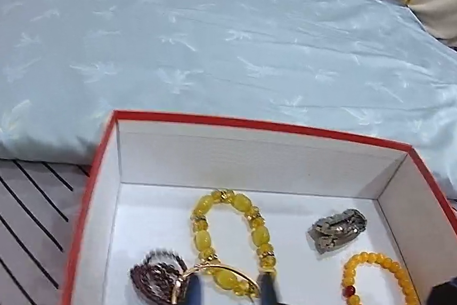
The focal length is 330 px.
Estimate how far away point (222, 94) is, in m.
0.282
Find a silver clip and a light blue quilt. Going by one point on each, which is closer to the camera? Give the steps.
Silver clip: at (339, 226), depth: about 23.4 cm
Light blue quilt: at (208, 37), depth: about 36.6 cm
Depths: 23.4 < 36.6
Closer: silver clip
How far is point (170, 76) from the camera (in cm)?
28.3
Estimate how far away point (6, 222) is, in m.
0.190
